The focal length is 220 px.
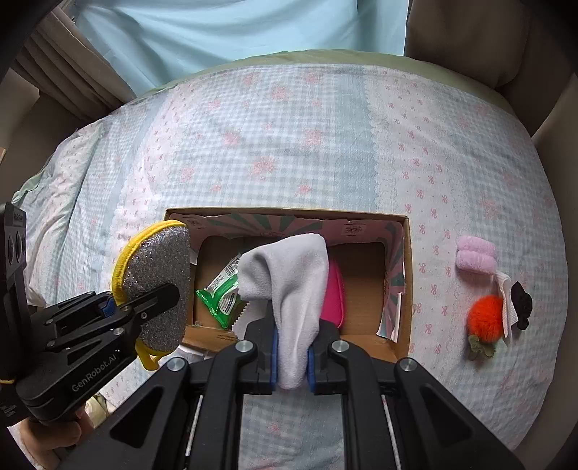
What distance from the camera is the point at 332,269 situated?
285mm

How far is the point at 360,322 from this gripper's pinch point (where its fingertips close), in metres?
0.20

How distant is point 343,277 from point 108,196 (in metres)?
0.65

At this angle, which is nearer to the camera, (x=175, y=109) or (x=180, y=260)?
(x=180, y=260)

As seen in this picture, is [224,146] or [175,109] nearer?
[224,146]

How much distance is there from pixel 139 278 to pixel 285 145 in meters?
0.34

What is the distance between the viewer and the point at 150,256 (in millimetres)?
132

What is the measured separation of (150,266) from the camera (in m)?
0.13

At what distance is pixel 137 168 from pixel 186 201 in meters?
0.25

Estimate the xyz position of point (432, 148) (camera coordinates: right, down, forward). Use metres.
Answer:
(0.269, -0.186, 0.323)

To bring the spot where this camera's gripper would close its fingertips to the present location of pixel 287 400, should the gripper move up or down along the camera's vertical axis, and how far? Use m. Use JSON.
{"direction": "down", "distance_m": 0.201}

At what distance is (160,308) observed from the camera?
0.442ft

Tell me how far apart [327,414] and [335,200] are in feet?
1.12

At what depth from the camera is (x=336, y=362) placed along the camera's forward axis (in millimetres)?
72

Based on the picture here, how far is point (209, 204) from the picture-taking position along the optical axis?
384mm

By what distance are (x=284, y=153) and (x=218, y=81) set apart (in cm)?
36.5

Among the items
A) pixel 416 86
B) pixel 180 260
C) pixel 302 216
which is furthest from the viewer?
pixel 416 86

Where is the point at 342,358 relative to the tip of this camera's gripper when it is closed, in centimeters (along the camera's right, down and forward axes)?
(1.8, 0.3, -5.9)

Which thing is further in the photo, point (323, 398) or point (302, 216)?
point (323, 398)

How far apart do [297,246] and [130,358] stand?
0.11 metres

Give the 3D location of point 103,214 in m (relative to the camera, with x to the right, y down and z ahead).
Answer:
(-0.527, -0.094, 0.459)

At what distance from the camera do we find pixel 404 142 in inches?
13.29

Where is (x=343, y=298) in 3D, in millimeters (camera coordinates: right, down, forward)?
(71, 67, 280)

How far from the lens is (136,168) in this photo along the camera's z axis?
0.46 meters

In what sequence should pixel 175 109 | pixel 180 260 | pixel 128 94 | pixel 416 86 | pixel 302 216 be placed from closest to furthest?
pixel 180 260 → pixel 302 216 → pixel 416 86 → pixel 175 109 → pixel 128 94

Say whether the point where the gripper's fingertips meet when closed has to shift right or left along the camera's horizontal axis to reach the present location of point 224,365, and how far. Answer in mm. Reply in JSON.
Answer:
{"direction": "left", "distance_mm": 22}

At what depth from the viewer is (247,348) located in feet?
0.24
